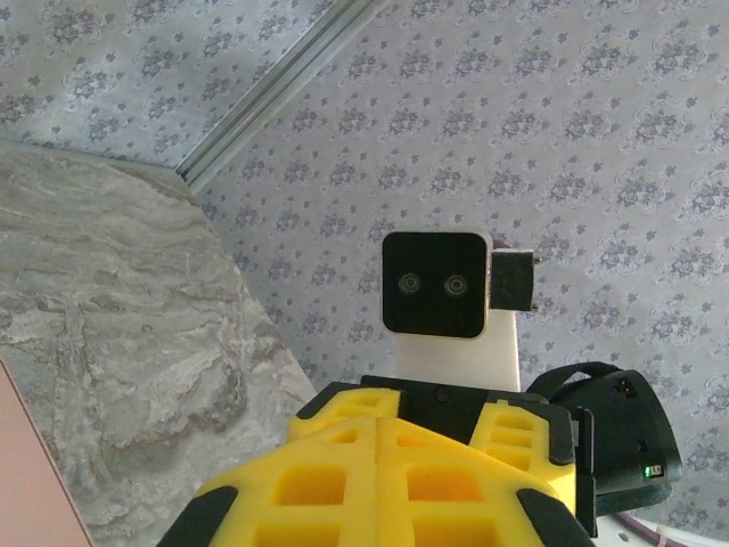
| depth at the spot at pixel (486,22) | 0.649 m |
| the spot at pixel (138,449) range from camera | 0.437 m |
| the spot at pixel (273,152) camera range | 0.787 m |
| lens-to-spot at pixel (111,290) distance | 0.523 m |
